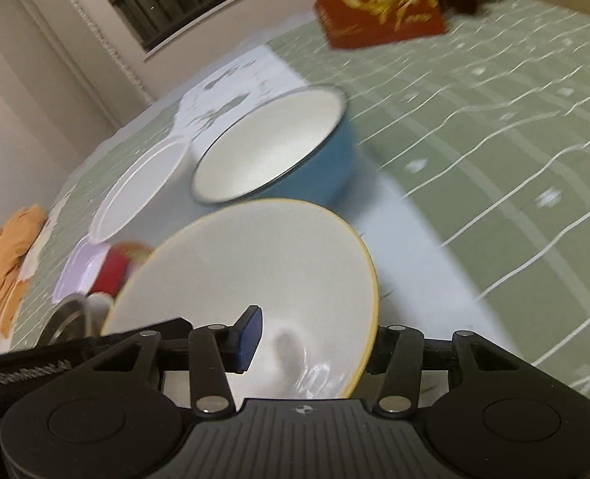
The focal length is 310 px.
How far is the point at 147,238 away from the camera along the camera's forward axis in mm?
247

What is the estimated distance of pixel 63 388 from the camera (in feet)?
0.165

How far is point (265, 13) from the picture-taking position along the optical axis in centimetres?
164.0

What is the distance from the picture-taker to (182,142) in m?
0.298

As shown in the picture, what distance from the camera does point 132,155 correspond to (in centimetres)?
70.9

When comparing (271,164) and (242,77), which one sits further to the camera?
(242,77)

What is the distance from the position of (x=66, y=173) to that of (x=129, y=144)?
3.400 feet

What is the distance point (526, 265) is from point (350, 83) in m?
0.329

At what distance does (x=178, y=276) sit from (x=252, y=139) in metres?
0.156

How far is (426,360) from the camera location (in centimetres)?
8.2

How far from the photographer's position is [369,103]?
313 mm

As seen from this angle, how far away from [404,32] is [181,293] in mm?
500

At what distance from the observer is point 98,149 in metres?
1.251

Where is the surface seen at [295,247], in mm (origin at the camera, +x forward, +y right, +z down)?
(157, 0, 4)

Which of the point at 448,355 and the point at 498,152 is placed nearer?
the point at 448,355

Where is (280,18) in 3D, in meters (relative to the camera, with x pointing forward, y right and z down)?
(1.664, -0.106, -1.460)

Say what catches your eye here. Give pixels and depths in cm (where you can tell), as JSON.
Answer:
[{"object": "blue enamel bowl", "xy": [275, 146], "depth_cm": 27.1}, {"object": "orange cloth", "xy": [1, 275]}, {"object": "green checked tablecloth", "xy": [507, 159], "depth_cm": 17.9}]

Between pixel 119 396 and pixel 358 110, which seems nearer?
pixel 119 396
